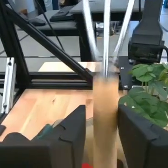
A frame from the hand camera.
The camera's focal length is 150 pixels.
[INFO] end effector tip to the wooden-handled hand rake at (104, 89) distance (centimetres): 2
